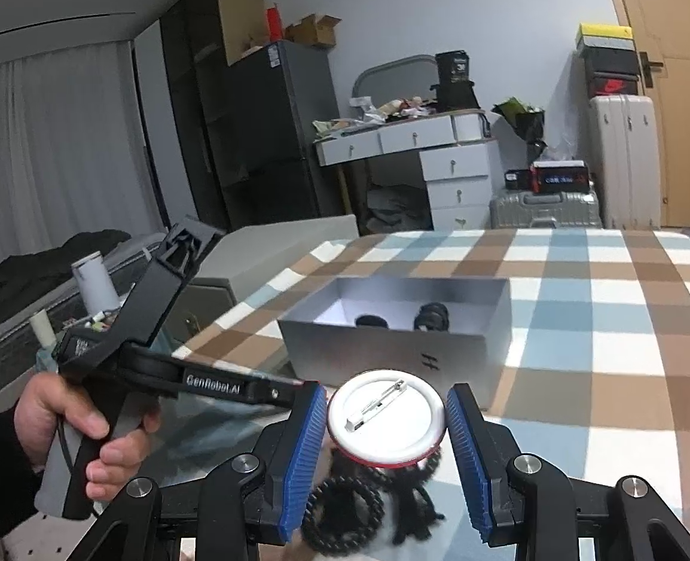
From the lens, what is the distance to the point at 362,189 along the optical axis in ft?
7.744

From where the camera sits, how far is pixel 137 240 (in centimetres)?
194.5

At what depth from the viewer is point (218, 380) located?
0.616 ft

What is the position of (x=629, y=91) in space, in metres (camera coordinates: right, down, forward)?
(1.232, -0.885, 1.122)

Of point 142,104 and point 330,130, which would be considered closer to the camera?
point 330,130

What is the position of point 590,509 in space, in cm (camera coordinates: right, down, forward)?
(5.2, 5.0, 5.5)

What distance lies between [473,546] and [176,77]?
3.326m

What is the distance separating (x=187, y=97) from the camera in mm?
2509

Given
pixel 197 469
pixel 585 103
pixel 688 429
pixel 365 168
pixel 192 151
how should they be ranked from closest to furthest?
pixel 688 429 < pixel 197 469 < pixel 585 103 < pixel 365 168 < pixel 192 151

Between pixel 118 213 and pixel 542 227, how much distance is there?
3540 mm

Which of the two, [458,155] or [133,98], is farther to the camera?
[133,98]

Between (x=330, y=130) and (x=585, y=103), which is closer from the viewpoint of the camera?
(x=585, y=103)

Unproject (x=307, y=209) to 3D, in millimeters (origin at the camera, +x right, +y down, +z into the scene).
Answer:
(-235, -433, 2214)

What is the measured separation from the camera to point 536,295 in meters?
0.377

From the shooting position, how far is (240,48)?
2.195 metres

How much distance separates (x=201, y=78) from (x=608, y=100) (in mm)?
2630

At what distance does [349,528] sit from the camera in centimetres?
16.9

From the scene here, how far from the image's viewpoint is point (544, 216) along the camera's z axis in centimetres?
131.4

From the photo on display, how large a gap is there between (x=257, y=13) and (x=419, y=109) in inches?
66.51

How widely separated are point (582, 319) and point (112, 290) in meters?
1.400

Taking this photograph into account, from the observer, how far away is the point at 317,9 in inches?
83.27

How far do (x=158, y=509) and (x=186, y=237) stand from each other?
172mm

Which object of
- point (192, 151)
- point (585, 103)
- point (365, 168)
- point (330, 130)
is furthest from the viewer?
point (192, 151)
